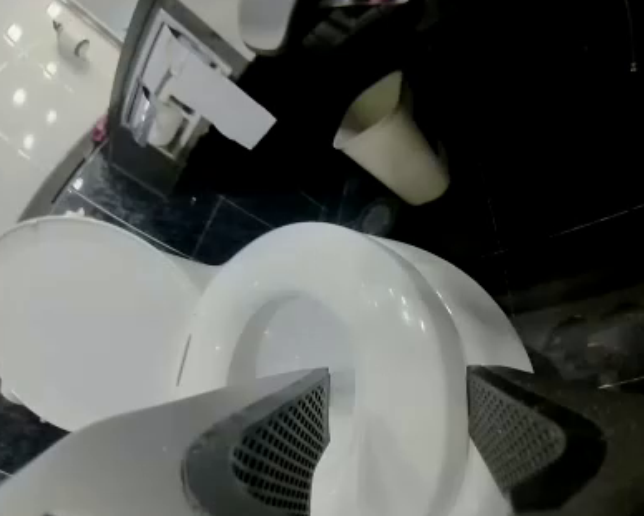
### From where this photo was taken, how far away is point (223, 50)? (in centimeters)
34.0

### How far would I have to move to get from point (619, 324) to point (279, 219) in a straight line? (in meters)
1.035

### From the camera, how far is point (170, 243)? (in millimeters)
717

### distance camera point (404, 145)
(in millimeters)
529

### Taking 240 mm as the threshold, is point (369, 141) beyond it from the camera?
Yes

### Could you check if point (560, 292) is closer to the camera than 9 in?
No

